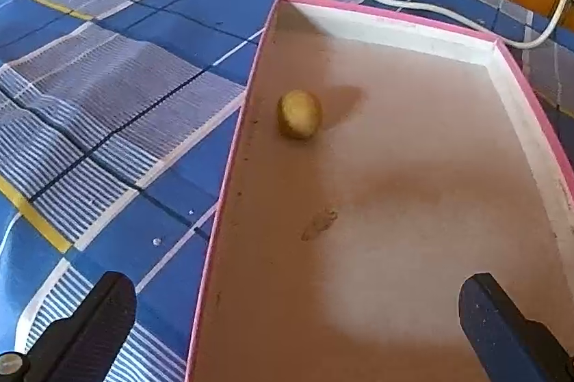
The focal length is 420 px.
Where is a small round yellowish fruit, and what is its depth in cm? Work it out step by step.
Position in the image: (297, 108)
Edges: (299, 89), (299, 139)
Apparent size = 139 - 89 = 50 px
Actual size ≈ 2.7 cm
Depth = focal length * actual size / apparent size = 420 * 2.7 / 50 = 22.7 cm
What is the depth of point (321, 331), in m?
0.158
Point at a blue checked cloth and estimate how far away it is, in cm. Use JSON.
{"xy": [46, 102], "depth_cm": 23.1}
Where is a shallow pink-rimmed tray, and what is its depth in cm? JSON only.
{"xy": [332, 355], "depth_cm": 15.1}
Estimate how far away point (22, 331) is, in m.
0.148
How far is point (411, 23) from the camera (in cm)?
30.8
